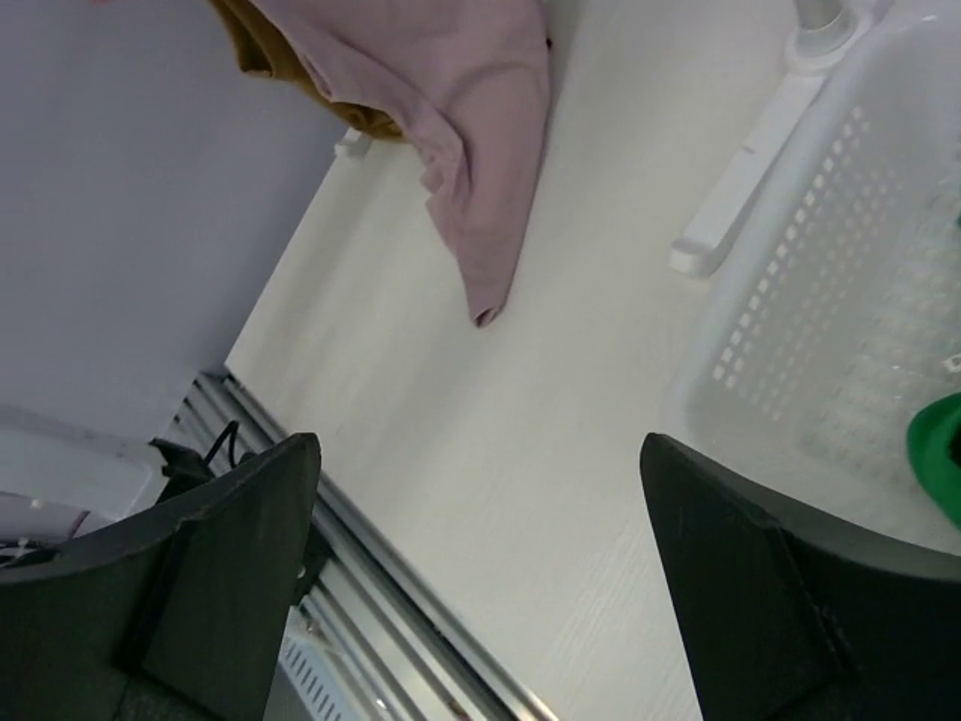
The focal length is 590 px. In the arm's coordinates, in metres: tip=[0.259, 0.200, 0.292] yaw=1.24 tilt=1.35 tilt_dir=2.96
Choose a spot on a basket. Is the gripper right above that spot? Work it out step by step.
Basket: pixel (829, 331)
Going straight down, the gripper lands at: (751, 553)
Gap right in the image ≈ 0.074 m
Gap up in the image ≈ 0.121 m
Image right, in the arm's axes = (cos(yaw), sin(yaw)) = (cos(1.24), sin(1.24)) = (0.325, 0.946)
Image up, in the arm's axes = (-sin(yaw), cos(yaw)) = (-0.946, 0.325)
Move = gap right × image right + gap up × image up = 0.074 × (0.325, 0.946) + 0.121 × (-0.946, 0.325) = (-0.090, 0.109) m
New position = tip + move = (0.259, 0.200) + (-0.090, 0.109) = (0.169, 0.309) m
Distance to move = √((-0.090)² + 0.109²) = 0.141 m
Lined up (within 0.02 m)? 0.141 ≥ 0.02, so no
